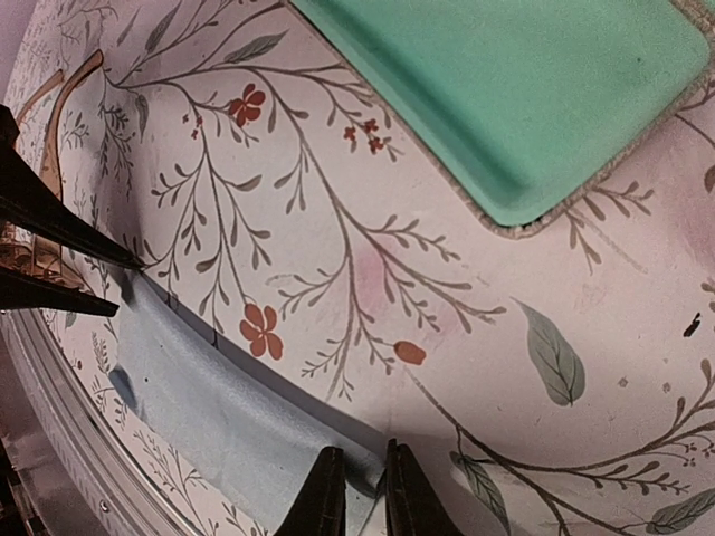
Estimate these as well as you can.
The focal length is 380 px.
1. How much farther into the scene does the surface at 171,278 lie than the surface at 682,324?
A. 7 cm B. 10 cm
A
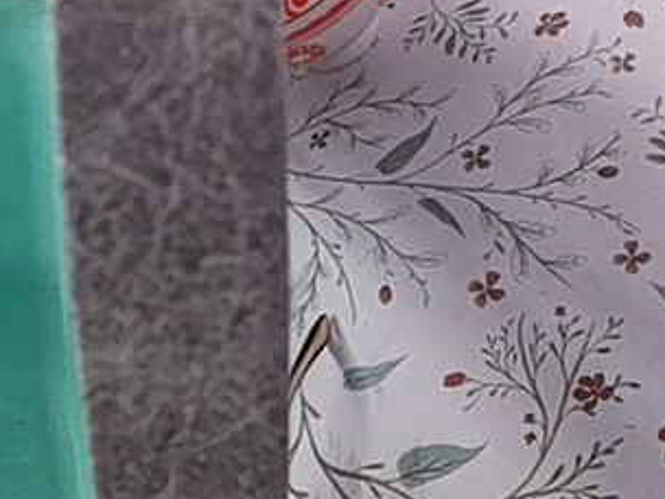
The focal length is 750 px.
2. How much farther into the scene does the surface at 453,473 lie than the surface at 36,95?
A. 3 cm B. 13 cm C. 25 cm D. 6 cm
B
